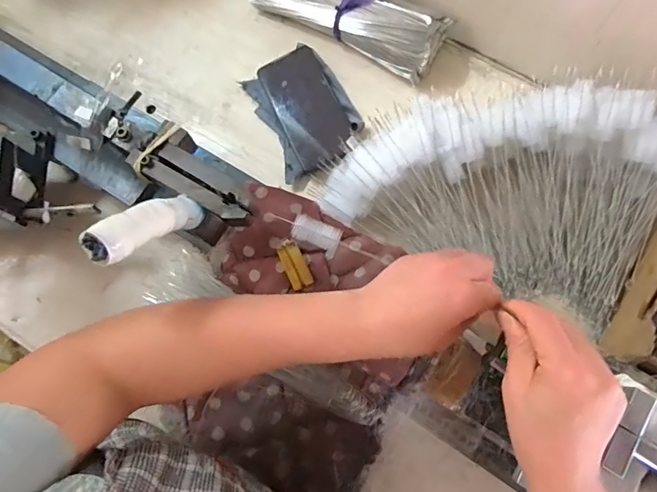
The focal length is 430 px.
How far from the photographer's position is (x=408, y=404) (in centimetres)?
46.4

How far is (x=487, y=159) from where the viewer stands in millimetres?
484

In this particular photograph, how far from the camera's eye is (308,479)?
43.9 centimetres

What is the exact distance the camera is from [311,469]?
442 mm

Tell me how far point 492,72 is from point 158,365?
528 mm

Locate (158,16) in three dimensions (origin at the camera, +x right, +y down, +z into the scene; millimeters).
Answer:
(-236, -321, 612)

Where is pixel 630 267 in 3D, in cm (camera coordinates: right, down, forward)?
(33.3, 2.4, 46.1)

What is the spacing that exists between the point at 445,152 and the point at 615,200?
0.196 metres

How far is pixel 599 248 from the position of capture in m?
0.467

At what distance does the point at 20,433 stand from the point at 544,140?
0.519m

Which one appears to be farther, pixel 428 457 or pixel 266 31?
pixel 266 31

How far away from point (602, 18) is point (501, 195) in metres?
0.204

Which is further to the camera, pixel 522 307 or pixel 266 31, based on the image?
pixel 266 31

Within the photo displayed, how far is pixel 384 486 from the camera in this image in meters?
0.442

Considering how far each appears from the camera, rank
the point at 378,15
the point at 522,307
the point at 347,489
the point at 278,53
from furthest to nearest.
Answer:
the point at 278,53
the point at 378,15
the point at 347,489
the point at 522,307

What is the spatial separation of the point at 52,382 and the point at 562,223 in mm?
499

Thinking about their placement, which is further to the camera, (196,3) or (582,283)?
(196,3)

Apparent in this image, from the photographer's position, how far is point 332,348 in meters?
0.306

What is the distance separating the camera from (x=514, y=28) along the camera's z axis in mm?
503

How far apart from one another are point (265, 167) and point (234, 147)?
50mm

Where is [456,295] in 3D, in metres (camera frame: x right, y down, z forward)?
(0.090, 0.035, 0.298)

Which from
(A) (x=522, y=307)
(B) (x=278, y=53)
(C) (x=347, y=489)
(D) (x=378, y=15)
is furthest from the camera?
(B) (x=278, y=53)

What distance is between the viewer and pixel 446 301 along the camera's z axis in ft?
0.976
